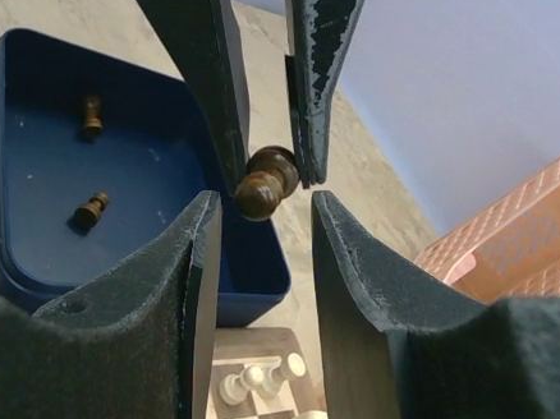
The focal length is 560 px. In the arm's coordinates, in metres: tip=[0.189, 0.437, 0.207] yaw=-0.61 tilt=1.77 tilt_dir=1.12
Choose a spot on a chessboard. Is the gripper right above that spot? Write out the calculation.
Chessboard: pixel (247, 346)
Where the gripper would land: (265, 201)
Gap right in the image ≈ 0.117 m (as if seen from straight overhead; perspective puts the point's pixel left of the landing spot)
Gap up in the image ≈ 0.091 m (as if seen from straight overhead; perspective puts the point's pixel below the landing spot)
Image right, in the arm's axes = (cos(yaw), sin(yaw)) = (cos(-0.61), sin(-0.61)) = (0.820, -0.573)
Image up, in the arm's axes = (-sin(yaw), cos(yaw)) = (0.573, 0.820)
Move = gap right * image right + gap up * image up = 0.117 * (0.820, -0.573) + 0.091 * (0.573, 0.820) = (0.148, 0.008) m
Target = tip + move = (0.189, 0.437) + (0.148, 0.008) = (0.337, 0.445) m
Length of the move = sqrt(0.148^2 + 0.008^2) = 0.148 m
Lined up (within 0.02 m)? 0.148 >= 0.02, so no
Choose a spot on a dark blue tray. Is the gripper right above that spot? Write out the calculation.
Dark blue tray: pixel (36, 170)
Where the gripper would land: (265, 201)
Gap right in the image ≈ -0.042 m
Gap up in the image ≈ 0.165 m
Image right, in the arm's axes = (cos(yaw), sin(yaw)) = (cos(-0.61), sin(-0.61)) = (0.820, -0.573)
Image up, in the arm's axes = (-sin(yaw), cos(yaw)) = (0.573, 0.820)
Move = gap right * image right + gap up * image up = -0.042 * (0.820, -0.573) + 0.165 * (0.573, 0.820) = (0.060, 0.159) m
Target = tip + move = (0.189, 0.437) + (0.060, 0.159) = (0.249, 0.596) m
Length of the move = sqrt(0.060^2 + 0.159^2) = 0.170 m
Lined up (within 0.02 m)? 0.170 >= 0.02, so no
